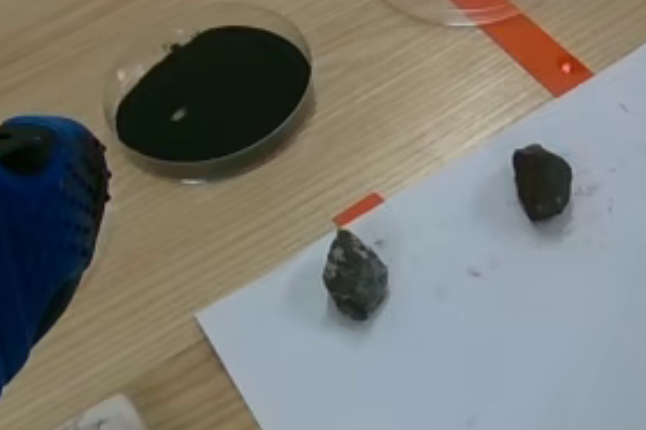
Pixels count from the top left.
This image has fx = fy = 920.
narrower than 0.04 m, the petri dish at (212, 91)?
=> no
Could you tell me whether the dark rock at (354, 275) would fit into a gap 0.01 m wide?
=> no
